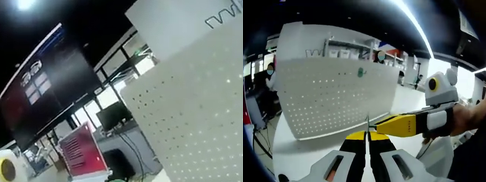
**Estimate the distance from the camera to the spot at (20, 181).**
I'd say 12.8 cm.

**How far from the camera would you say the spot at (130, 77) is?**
That's 455.3 cm.

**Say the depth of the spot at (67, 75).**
The depth is 64.5 cm.

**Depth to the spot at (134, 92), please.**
41.8 cm or so.

